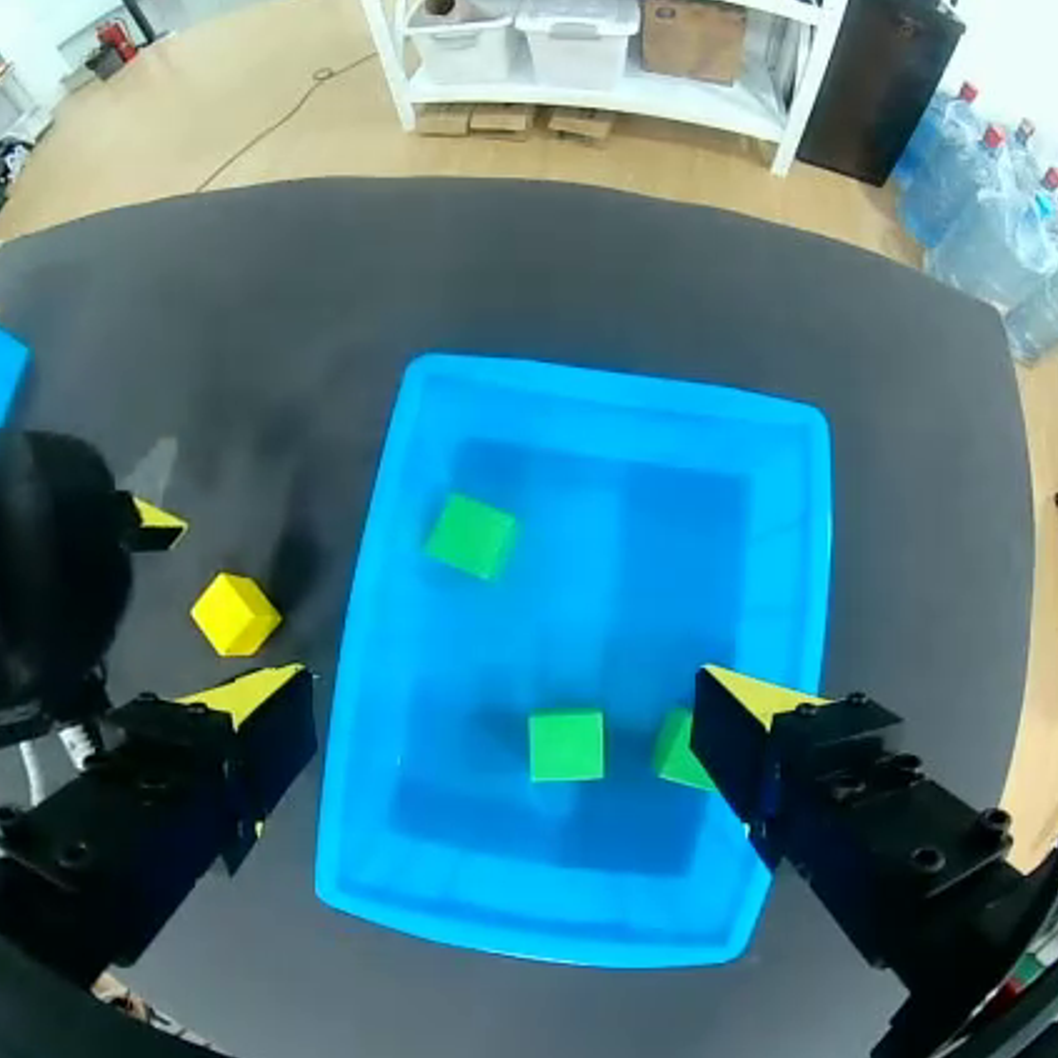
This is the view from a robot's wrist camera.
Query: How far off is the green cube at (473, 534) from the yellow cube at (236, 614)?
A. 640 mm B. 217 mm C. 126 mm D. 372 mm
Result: C. 126 mm
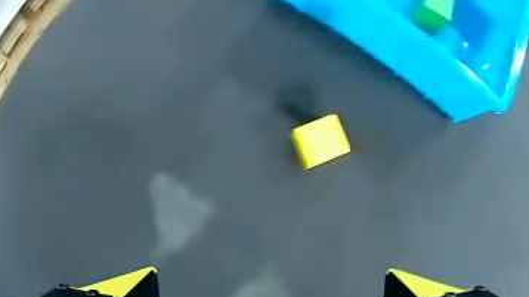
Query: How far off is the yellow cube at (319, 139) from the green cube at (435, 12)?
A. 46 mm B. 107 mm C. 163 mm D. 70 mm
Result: C. 163 mm
